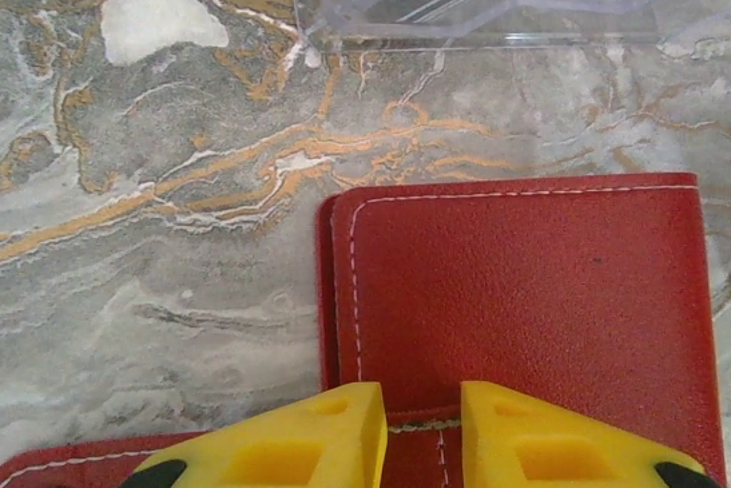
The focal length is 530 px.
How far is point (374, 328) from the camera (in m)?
0.10
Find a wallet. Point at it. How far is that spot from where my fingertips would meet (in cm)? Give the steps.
Where the fingertips would meet: at (417, 410), depth ≈ 9.3 cm
Wallet: at (559, 289), depth ≈ 9.9 cm
Ahead = object depth - fingertip depth = 9.9 - 9.3 = 0.6 cm
Right of the fingertips ≈ 2.7 cm
Down from the fingertips ≈ -2.1 cm
Total distance = sqrt(ahead^2 + right^2 + down^2) = sqrt(0.6^2 + 2.7^2 + (-2.1)^2) = 3.5 cm
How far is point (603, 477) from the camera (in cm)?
6.2
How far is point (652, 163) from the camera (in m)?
0.13
